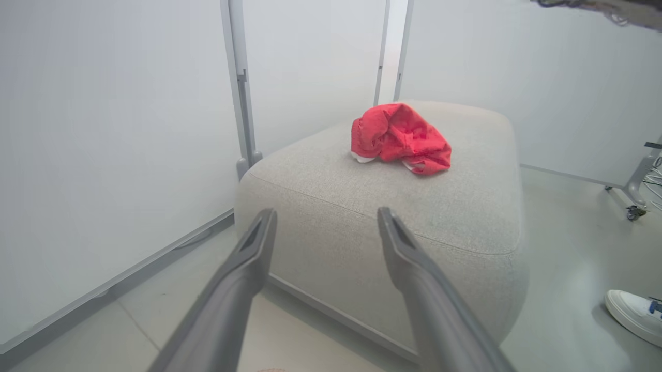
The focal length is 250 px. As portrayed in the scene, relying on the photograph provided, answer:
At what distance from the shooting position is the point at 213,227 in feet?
2.746

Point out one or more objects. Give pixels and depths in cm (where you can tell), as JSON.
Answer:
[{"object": "white shoe", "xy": [633, 315]}, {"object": "wheeled stand", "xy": [635, 206]}, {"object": "big grey seat", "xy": [439, 221], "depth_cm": 36.5}]

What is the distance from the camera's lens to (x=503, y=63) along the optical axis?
1.086m

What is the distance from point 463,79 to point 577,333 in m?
1.062

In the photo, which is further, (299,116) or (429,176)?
(299,116)

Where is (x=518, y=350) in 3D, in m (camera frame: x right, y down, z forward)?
(0.405, 0.368, 0.521)

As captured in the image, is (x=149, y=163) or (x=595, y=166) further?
(x=595, y=166)

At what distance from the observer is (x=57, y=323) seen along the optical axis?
1.779 ft

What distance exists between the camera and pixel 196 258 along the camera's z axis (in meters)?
0.738

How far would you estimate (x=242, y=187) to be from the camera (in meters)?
0.535

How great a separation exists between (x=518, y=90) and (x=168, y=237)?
1.445 metres

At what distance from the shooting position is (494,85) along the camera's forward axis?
113.7 cm

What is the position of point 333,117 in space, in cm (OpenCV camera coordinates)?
(2.0, -30.1, 122.1)

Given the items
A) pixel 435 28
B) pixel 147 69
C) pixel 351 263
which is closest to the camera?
pixel 351 263

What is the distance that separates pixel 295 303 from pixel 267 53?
72.4 centimetres

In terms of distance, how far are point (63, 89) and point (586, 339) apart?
3.830ft

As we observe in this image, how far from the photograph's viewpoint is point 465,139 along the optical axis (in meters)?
0.609

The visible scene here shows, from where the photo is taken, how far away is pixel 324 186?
45.0 centimetres
